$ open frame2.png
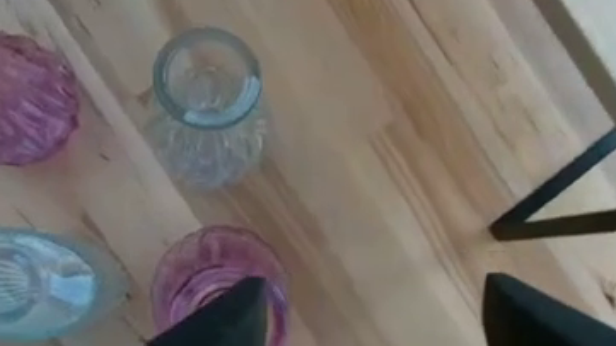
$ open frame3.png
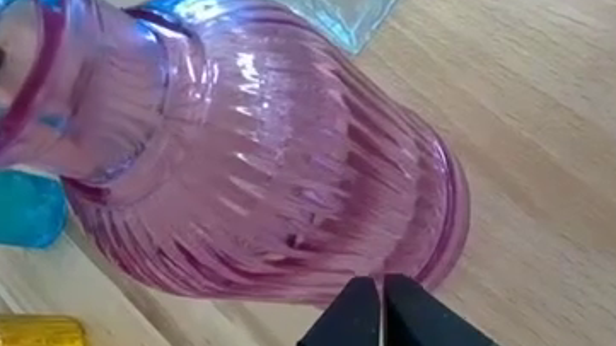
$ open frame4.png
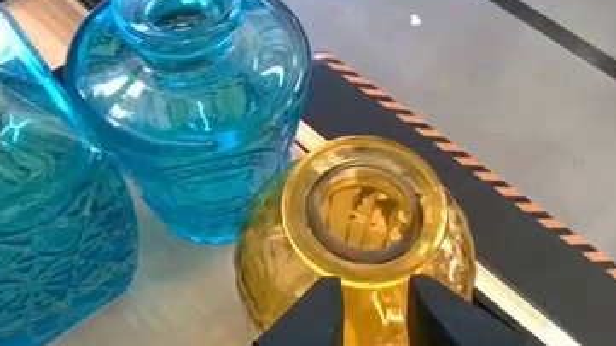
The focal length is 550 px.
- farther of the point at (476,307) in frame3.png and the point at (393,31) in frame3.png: The point at (393,31) in frame3.png.
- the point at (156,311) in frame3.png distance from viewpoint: 0.406 m.
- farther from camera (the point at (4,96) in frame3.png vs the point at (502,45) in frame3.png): The point at (502,45) in frame3.png.
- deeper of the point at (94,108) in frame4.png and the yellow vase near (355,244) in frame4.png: The point at (94,108) in frame4.png.
